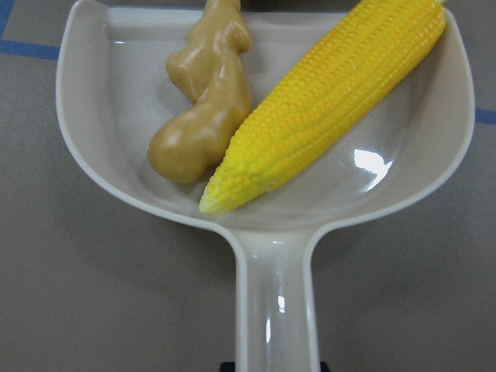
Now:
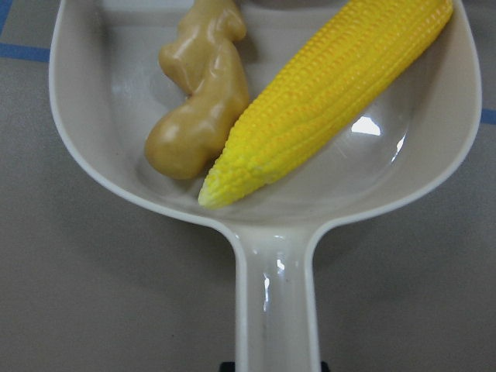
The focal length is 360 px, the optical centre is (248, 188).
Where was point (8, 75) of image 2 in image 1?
[12, 70]
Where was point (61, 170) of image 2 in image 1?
[63, 165]
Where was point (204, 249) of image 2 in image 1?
[202, 246]
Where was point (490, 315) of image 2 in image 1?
[483, 317]
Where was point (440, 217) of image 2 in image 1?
[436, 219]
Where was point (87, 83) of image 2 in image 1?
[90, 79]
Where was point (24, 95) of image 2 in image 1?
[27, 90]
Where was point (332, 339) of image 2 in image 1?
[326, 338]
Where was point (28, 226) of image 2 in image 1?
[29, 220]
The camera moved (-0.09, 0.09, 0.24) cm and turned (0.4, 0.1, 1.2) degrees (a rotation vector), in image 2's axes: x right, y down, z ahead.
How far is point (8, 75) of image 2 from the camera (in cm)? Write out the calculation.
Same point in image 1: (12, 70)
Lens distortion: small
With the camera's turn undone = (12, 70) rotated by (-0.4, -0.1, -1.2) degrees = (9, 78)
Parallax in y = 78 - 75 = 3 px, too small to triangulate
Depth by eye ≈ 23.0 cm
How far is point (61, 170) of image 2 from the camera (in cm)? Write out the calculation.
Same point in image 1: (63, 165)
Lens distortion: small
With the camera's turn undone = (63, 165) rotated by (-0.4, -0.1, -1.2) degrees = (62, 171)
Parallax in x = 62 - 61 = 1 px, too small to triangulate
Depth by eye ≈ 21.6 cm
